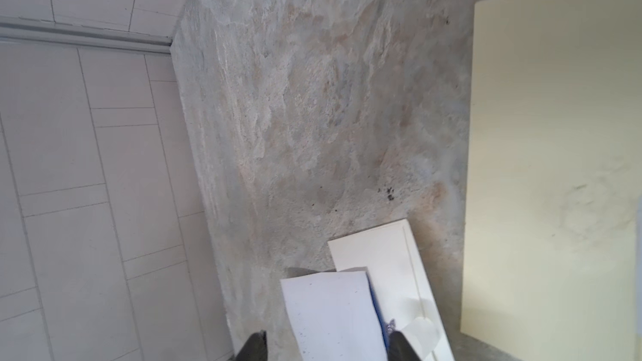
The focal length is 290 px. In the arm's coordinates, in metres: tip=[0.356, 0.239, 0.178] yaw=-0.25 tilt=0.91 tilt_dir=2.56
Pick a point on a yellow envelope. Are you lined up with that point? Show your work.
Yellow envelope: at (585, 43)
Where the gripper would land if it went straight down: (499, 231)
Error right in the picture ≈ 0.029 m
Error up in the picture ≈ 0.105 m
Picture right, in the arm's axes = (cos(yaw), sin(yaw)) = (cos(-0.25), sin(-0.25)) = (0.969, -0.247)
Picture up, in the arm's axes = (-sin(yaw), cos(yaw)) = (0.247, 0.969)
Move = error right * picture right + error up * picture up = 0.029 * (0.969, -0.247) + 0.105 * (0.247, 0.969) = (0.054, 0.095) m
Target = tip + move = (0.356, 0.239) + (0.054, 0.095) = (0.410, 0.334) m
Length of the move = sqrt(0.054^2 + 0.095^2) = 0.109 m
Lined up (within 0.02 m)? 0.109 >= 0.02, so no
